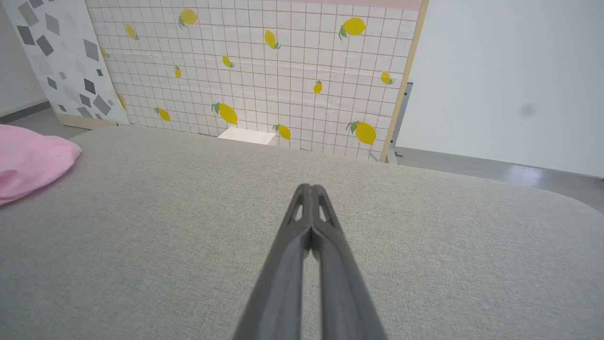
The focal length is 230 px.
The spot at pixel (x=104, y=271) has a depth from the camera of 22.7 cm.
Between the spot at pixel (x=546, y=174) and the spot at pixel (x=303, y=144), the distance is 108.5 cm.
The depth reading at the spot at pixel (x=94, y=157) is 40.2 cm.
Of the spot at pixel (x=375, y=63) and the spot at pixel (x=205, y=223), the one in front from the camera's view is the spot at pixel (x=205, y=223).
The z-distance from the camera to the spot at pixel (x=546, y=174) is 99.3 cm.
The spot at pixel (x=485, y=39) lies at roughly 79.6 cm from the camera.
